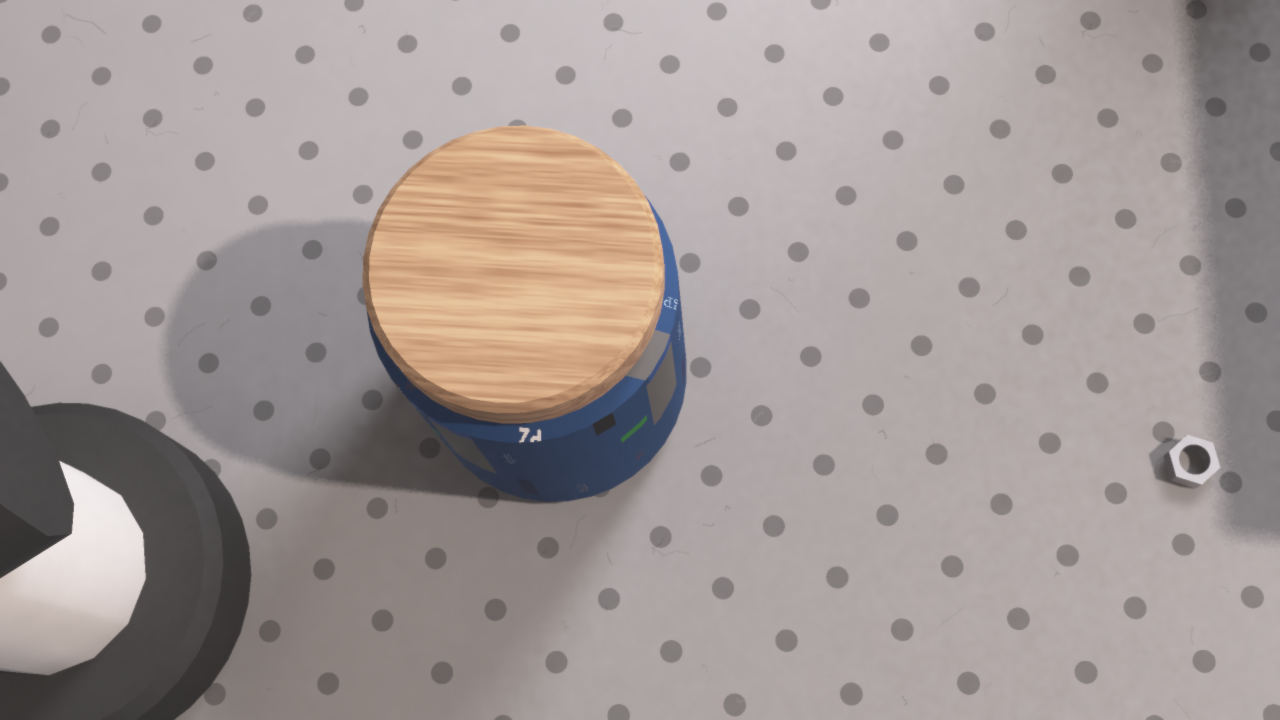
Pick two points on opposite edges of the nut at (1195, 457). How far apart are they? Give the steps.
Real span ≈ 1.6 cm
Edges: (1170, 480), (1212, 443)
Span in pixels = √((1212 − 1170)² + (480 − 443)²) = 56 px
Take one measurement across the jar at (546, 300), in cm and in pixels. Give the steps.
Real span ≈ 7.5 cm
Edges: (416, 409), (655, 210)
Span in pixels = √((655 − 416)² + (409 − 210)²) = 311 px
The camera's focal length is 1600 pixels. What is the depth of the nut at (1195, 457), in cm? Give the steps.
Depth = focal length × real span ÷ span in pixels = 1600 × 1.6 ÷ 56 = 45.7 cm
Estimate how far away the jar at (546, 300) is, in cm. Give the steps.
Depth = focal length × real span ÷ span in pixels = 1600 × 7.5 ÷ 311 = 38.6 cm
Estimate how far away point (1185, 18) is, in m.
0.500
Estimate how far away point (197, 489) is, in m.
0.444
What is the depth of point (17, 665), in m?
0.407
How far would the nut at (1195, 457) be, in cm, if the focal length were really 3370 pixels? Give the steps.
Depth = focal length × real span ÷ span in pixels = 3370 × 1.6 ÷ 56 = 96.3 cm
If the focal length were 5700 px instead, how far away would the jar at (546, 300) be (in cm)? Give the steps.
Depth = focal length × real span ÷ span in pixels = 5700 × 7.5 ÷ 311 = 137.5 cm
